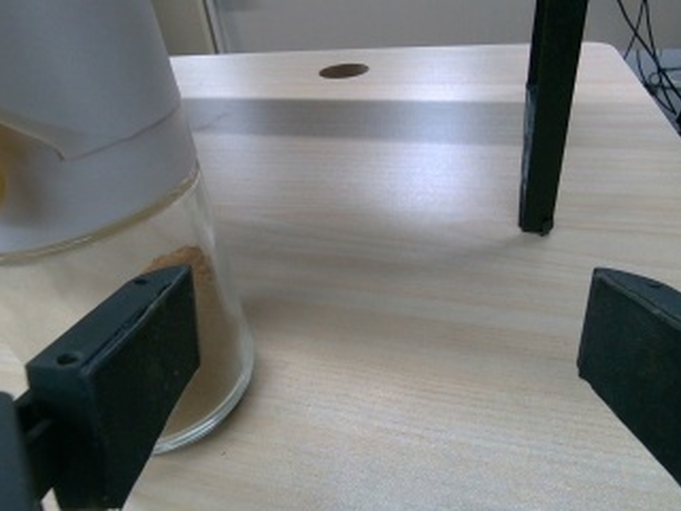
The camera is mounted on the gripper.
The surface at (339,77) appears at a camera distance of 0.57 meters.
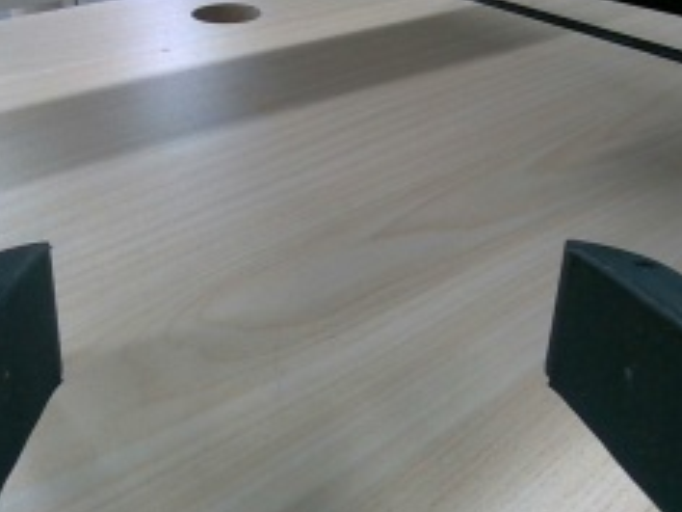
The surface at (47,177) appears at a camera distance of 0.30 meters.
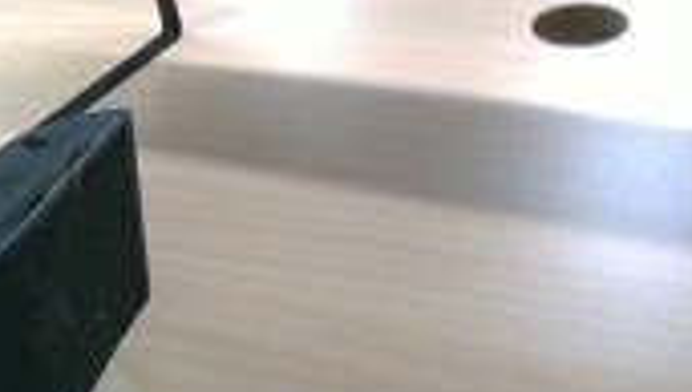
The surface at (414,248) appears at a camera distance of 0.28 meters.
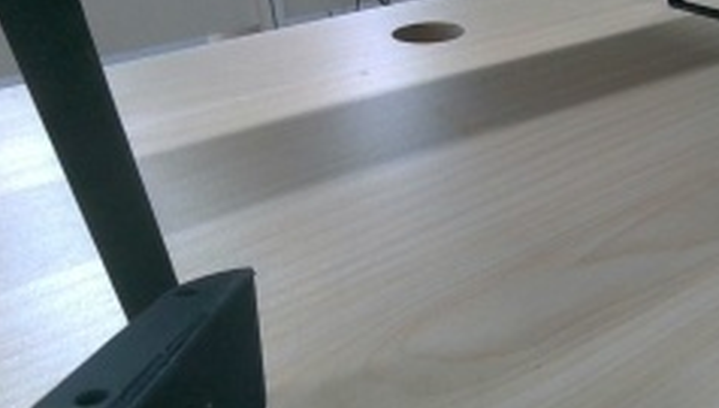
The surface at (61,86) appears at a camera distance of 0.18 meters.
